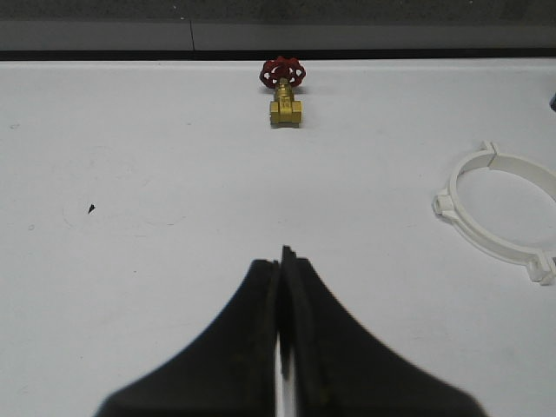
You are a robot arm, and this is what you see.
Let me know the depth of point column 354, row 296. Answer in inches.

13.6 in

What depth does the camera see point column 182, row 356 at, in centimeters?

7.0 cm

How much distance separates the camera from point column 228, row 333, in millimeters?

79 mm

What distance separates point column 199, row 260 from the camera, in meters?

0.364 m

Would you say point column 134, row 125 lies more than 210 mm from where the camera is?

yes

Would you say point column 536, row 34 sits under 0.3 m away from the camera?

no

